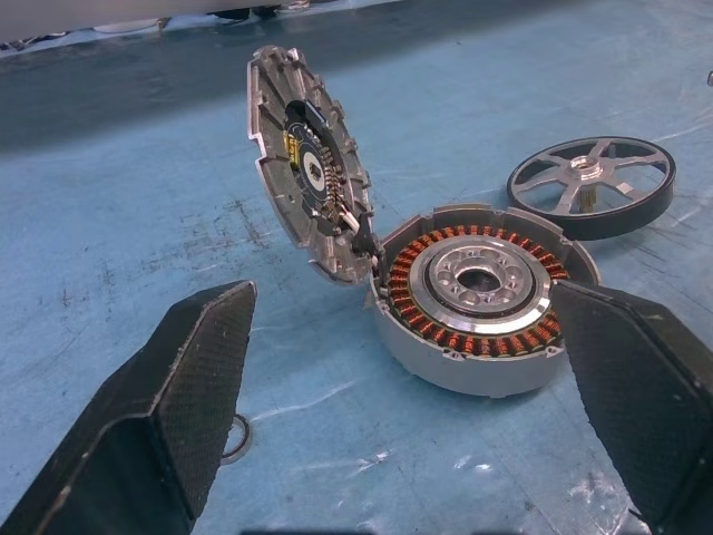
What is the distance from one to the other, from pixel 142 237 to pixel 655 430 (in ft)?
0.89

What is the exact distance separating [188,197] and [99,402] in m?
0.26

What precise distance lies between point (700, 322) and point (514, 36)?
1.296 ft

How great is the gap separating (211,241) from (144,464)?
214 millimetres

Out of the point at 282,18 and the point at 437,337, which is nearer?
the point at 437,337

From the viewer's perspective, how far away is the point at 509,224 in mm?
214

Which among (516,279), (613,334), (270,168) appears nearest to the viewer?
(613,334)

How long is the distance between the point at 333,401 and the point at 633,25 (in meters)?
0.53

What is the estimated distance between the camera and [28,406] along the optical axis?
0.637 feet

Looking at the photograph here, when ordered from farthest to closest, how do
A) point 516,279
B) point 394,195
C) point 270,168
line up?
point 394,195
point 516,279
point 270,168

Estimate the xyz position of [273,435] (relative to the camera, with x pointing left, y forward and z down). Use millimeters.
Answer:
(33, 175, 66)

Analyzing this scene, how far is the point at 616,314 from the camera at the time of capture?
7.9 cm

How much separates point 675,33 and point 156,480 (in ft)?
1.92

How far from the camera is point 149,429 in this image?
0.06m

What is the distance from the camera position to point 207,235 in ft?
0.88

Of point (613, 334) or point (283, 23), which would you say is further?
point (283, 23)

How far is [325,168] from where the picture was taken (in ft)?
0.61

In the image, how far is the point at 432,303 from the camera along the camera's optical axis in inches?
7.15

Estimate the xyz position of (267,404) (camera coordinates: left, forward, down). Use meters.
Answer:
(0.037, 0.185, 0.057)

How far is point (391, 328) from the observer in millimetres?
172

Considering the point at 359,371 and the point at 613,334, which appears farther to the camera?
the point at 359,371

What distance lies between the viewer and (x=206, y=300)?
3.32 inches

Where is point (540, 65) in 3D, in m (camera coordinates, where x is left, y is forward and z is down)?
(-0.175, 0.412, -0.195)
